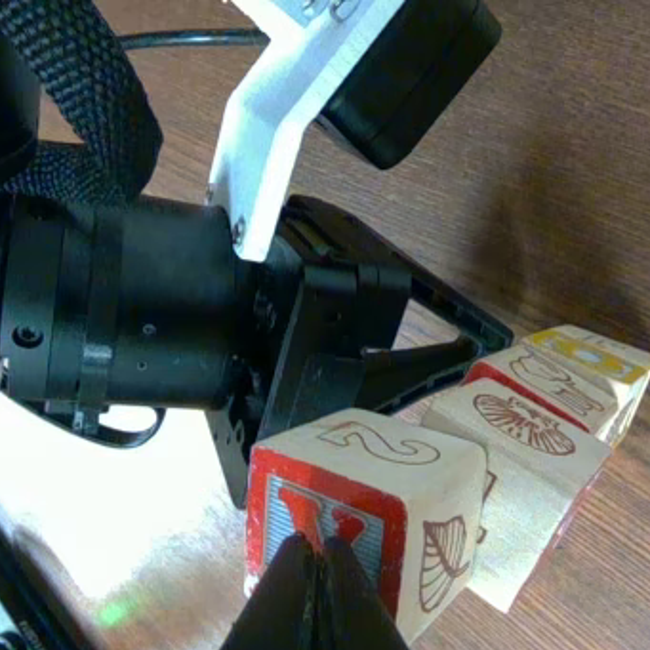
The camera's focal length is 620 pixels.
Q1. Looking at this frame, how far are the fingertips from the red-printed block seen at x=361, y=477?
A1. Approx. 16 mm.

